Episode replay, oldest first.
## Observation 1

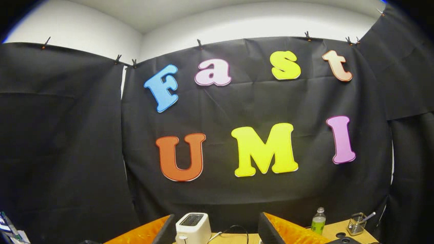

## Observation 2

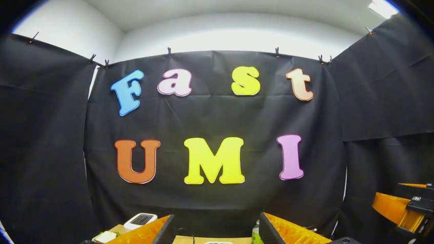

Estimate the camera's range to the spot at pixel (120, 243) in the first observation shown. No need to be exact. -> About 3 in.
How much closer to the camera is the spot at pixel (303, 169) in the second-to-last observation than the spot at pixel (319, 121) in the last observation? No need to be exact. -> 6 in.
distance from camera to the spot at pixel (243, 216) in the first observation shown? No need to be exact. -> About 29 in.
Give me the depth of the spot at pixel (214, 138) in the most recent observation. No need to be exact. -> About 37 in.
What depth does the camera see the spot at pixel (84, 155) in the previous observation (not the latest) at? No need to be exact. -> About 28 in.
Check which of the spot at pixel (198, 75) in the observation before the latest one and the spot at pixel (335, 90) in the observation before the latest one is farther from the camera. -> The spot at pixel (198, 75) in the observation before the latest one.
